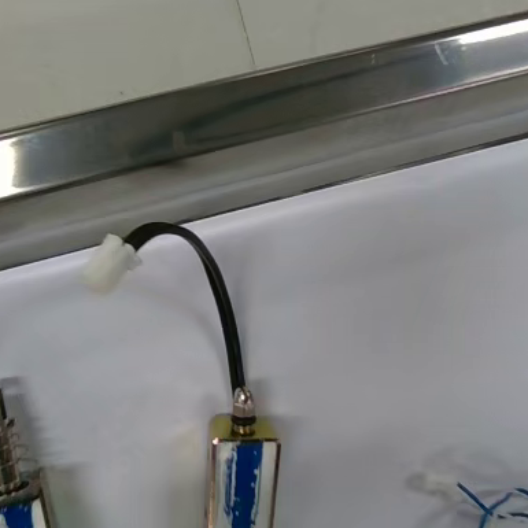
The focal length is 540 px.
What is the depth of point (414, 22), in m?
0.14
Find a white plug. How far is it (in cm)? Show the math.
Location: (113, 259)
Edges: (87, 285), (128, 244)
Size in pixels = sqrt((128 - 87)^2 + (285 - 244)^2) = 58 px
Physical size: about 1.4 cm
Depth = focal length * physical size / size in pixels = 540 * 1.4 / 58 = 13.0 cm
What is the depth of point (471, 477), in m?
0.15
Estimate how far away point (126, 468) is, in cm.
13.2
